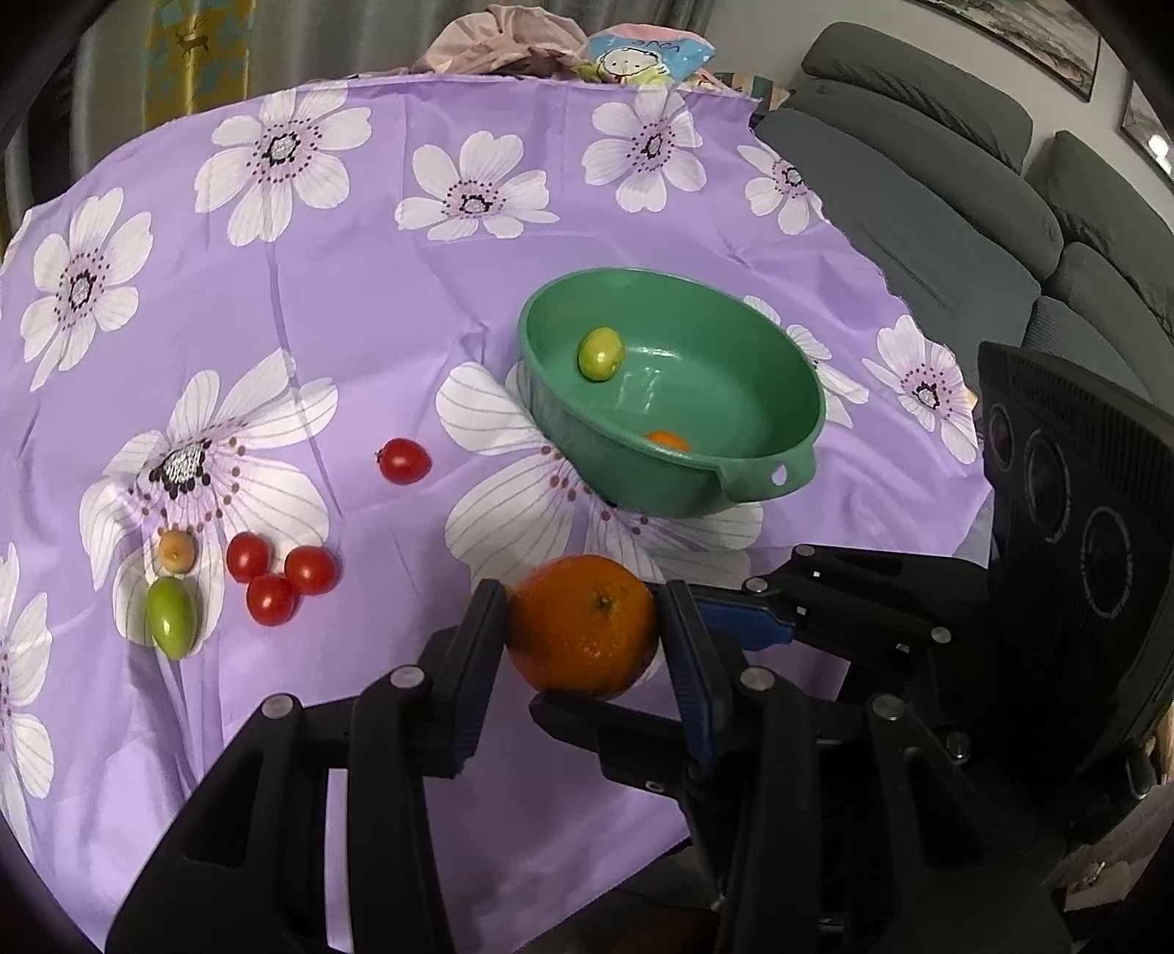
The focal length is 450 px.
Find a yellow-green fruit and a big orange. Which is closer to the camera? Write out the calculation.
Yellow-green fruit: pixel (600, 354), depth ≈ 33.3 cm
Big orange: pixel (582, 624), depth ≈ 10.5 cm
Compare the depths: 10.5 < 33.3
Answer: big orange
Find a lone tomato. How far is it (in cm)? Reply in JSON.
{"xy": [402, 461], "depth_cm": 25.0}
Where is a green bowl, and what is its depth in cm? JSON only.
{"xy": [763, 478], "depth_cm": 21.3}
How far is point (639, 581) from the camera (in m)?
0.119
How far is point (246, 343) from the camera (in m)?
0.303
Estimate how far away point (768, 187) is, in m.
0.642
